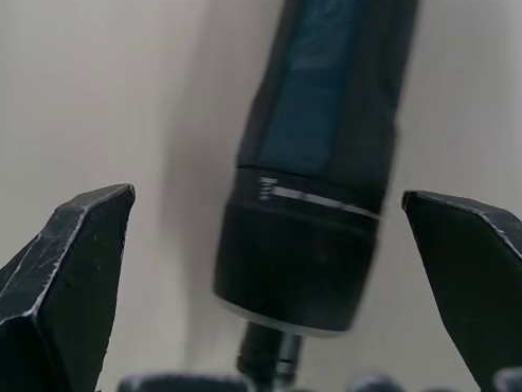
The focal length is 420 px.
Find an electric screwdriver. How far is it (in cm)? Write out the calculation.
Position in the image: (303, 208)
Edge pixels: (247, 122), (393, 151)
Apparent size = sqrt((393 - 247)**2 + (151 - 122)**2) = 149 px
True size ~ 3.4 cm
Distance from the camera = focal length * true size / apparent size = 420 * 3.4 / 149 = 9.6 cm
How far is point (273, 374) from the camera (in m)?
0.094
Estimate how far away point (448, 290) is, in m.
0.088
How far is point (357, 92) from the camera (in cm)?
9.3
